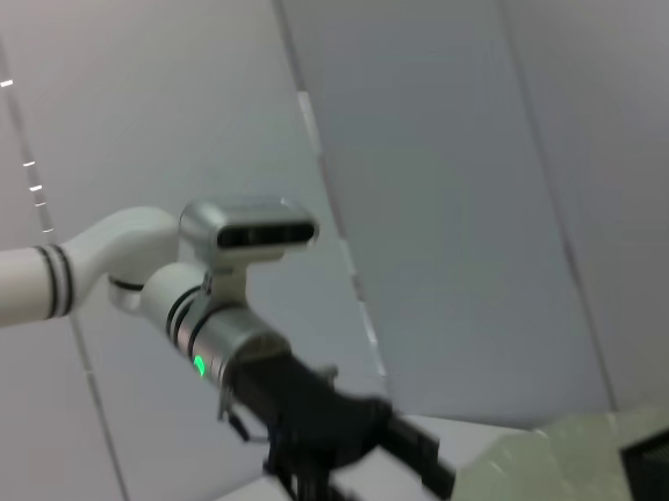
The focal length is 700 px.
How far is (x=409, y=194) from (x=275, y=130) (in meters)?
0.25

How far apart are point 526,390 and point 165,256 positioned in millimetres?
491

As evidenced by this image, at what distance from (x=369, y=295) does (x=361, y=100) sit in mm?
302

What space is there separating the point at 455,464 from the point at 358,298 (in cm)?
36.6

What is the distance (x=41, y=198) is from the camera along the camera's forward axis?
36.34 inches

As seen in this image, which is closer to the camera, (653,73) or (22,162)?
(653,73)

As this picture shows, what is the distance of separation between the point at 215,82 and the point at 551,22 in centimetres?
51.9

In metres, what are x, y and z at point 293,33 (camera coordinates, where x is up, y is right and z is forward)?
(0.358, -0.068, 1.157)

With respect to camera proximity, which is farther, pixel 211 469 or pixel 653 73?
pixel 211 469

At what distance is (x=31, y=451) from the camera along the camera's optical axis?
871 mm

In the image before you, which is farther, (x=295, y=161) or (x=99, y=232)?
(x=295, y=161)

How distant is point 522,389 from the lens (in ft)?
2.85

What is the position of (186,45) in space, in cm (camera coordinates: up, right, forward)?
(30.6, -22.1, 105.1)

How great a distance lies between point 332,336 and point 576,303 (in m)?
0.41

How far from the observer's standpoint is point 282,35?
1.12 meters

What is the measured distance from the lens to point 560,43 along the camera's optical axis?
0.74 m

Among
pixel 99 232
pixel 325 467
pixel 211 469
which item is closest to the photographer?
pixel 325 467

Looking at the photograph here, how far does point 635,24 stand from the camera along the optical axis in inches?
26.18

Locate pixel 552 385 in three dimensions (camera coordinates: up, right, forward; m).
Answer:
(-0.158, 0.254, 0.826)

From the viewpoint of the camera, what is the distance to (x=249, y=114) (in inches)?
42.57

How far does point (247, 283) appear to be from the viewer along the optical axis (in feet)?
3.40

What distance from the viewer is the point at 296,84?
3.679 ft

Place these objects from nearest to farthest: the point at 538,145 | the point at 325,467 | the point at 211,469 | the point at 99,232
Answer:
the point at 325,467 → the point at 99,232 → the point at 538,145 → the point at 211,469
